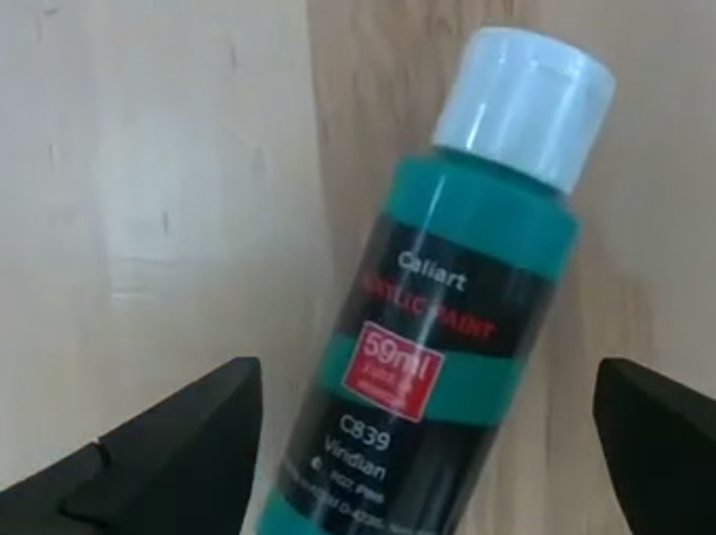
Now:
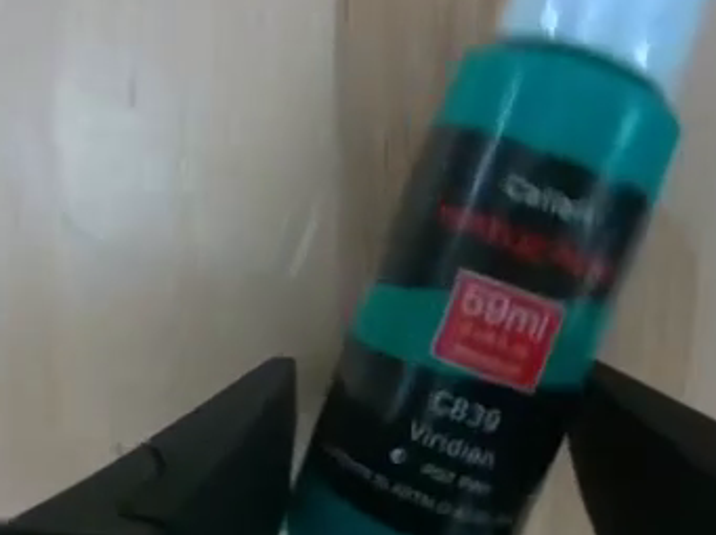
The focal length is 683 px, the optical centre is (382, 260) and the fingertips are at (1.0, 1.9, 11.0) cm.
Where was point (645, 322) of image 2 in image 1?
[610, 340]
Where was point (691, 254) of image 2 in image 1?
[644, 284]
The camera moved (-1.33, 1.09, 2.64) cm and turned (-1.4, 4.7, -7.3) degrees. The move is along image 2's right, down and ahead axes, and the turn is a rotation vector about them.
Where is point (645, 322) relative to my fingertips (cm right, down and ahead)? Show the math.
In image 1: (610, 340)
Lens distortion: small
Corrected for the turn = (610, 340) rotated by (1.4, -4.7, 7.3) degrees = (538, 346)
Shift in x = 538 - 645 = -107 px
Pixels from centre = 538 - 382 = 156 px
Depth = (focal length * move right - pixels from centre * move ahead) / shift = (683 * (-1.33) - 156 * 2.64) / (-107) = (-908.39 - 411.84) / (-107) = -1320.23 / (-107) = 12.3 cm
Right of the camera = (x - centre x) * depth / focal length = (645 - 382) * 12.3 / 683 = 4.7 cm
Down from the camera = (y - centre y) * depth / focal length = (322 - 260) * 12.3 / 683 = 1.1 cm
From the fingertips = (right, down, depth) - fingertips = (4.7, 1.1, 12.3) - (1.0, 1.9, 11.0) = (3.7, -0.8, 1.3) cm
Between the fingers? no
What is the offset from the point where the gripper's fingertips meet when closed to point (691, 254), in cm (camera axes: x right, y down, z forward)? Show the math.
In image 1: (644, 284)
Lens distortion: small
Corrected for the turn = (644, 284) rotated by (1.4, -4.7, 7.3) degrees = (578, 296)
Shift in x = 578 - 691 = -113 px
Pixels from centre = 578 - 382 = 196 px
Depth = (focal length * move right - pixels from centre * move ahead) / shift = (683 * (-1.33) - 196 * 2.64) / (-113) = (-908.39 - 517.44) / (-113) = -1425.83 / (-113) = 12.6 cm
Right of the camera = (x - centre x) * depth / focal length = (691 - 382) * 12.6 / 683 = 5.7 cm
Down from the camera = (y - centre y) * depth / focal length = (254 - 260) * 12.6 / 683 = -0.1 cm
From the fingertips = (right, down, depth) - fingertips = (5.7, -0.1, 12.6) - (1.0, 1.9, 11.0) = (4.7, -2.0, 1.6) cm
Between the fingers? no
